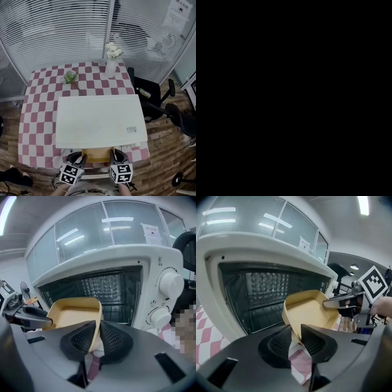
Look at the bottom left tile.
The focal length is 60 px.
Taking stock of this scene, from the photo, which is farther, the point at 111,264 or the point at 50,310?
the point at 50,310

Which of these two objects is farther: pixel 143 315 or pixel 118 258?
pixel 143 315

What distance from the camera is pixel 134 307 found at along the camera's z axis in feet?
0.360

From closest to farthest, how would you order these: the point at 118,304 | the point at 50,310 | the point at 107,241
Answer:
the point at 50,310 < the point at 118,304 < the point at 107,241

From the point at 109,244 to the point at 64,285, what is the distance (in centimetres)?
88.4

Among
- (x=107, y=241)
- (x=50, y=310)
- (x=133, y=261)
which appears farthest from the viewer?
(x=107, y=241)

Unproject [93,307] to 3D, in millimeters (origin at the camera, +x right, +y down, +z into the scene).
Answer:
(-11, 36, 150)

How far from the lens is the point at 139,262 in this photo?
62 millimetres

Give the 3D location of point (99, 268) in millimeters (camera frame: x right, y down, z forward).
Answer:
(2, -37, 78)

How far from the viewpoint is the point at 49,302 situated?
211mm

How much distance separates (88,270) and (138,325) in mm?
152

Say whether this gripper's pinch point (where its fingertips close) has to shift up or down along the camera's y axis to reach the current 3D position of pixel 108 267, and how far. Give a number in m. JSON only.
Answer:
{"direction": "up", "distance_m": 0.089}

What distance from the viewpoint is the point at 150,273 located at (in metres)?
0.061

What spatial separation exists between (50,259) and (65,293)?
4.563 feet

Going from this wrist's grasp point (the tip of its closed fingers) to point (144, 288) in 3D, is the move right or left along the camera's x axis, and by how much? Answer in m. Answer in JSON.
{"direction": "right", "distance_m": 0.077}

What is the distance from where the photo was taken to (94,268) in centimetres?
7.9

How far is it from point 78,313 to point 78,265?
13.0cm

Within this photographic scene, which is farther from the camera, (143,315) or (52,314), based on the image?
(52,314)

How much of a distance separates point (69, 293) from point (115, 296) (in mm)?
288

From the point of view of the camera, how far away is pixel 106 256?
0.210ft

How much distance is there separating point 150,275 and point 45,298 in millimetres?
330

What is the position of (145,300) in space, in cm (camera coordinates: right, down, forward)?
(8.0, 1.1, 8.0)

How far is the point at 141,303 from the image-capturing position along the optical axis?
88mm

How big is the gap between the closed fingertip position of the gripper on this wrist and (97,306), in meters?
0.042

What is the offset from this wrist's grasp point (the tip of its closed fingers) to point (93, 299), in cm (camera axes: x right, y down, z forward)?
(-0.5, -3.9, 3.2)

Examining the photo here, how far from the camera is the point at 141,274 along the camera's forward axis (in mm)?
73

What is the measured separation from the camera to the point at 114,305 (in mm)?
349
